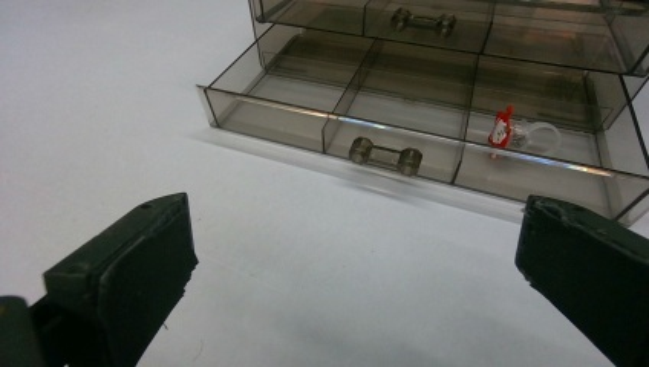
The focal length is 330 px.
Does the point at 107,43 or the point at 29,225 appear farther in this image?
the point at 107,43

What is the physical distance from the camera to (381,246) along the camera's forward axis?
0.494ft

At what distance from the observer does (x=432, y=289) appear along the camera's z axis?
0.136 meters

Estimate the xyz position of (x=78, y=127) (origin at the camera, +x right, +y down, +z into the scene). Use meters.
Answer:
(-0.162, -0.037, 0.219)

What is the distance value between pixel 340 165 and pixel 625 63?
15.3 cm

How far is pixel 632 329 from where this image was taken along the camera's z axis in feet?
0.204

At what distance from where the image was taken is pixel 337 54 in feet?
0.876

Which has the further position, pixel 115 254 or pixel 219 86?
pixel 219 86

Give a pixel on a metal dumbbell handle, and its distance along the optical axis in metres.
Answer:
(386, 155), 0.167 metres

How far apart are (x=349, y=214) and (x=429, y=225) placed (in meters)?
0.038

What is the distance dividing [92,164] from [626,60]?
0.293 metres

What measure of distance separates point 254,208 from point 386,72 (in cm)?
14.7

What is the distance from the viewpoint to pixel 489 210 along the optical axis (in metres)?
0.162

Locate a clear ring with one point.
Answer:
[557, 142]

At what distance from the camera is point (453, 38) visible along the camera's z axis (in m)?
0.189

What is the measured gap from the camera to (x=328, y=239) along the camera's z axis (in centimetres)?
15.4

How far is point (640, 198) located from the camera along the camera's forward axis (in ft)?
0.447

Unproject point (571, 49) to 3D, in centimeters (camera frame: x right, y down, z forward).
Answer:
(12.9, -6.9, 17.2)

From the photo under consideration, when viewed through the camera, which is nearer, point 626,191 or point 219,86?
point 626,191
